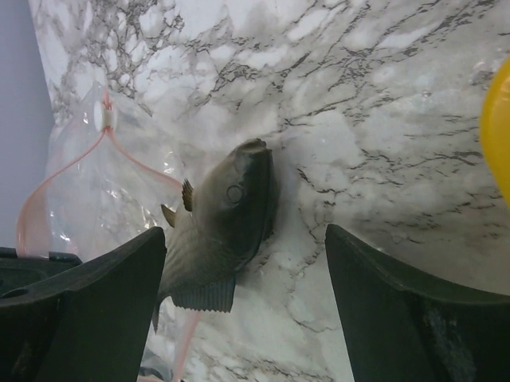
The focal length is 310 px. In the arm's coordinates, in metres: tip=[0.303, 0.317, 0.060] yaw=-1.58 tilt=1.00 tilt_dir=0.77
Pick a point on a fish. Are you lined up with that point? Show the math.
Fish: at (227, 219)
Going straight down, the gripper lands at: (302, 215)
Error right in the image ≈ -0.018 m
Error up in the image ≈ 0.003 m
Image right, in the arm's axes = (cos(yaw), sin(yaw)) = (cos(-1.58), sin(-1.58)) = (-0.009, -1.000)
Image up, in the arm's axes = (-sin(yaw), cos(yaw)) = (1.000, -0.009)
Move = error right × image right + error up × image up = -0.018 × (-0.009, -1.000) + 0.003 × (1.000, -0.009) = (0.003, 0.018) m
Target = tip + move = (0.303, 0.317) + (0.003, 0.018) = (0.306, 0.335) m
Distance to move = √(0.003² + 0.018²) = 0.018 m
Lined up (within 0.02 m)? 0.018 < 0.02, so yes
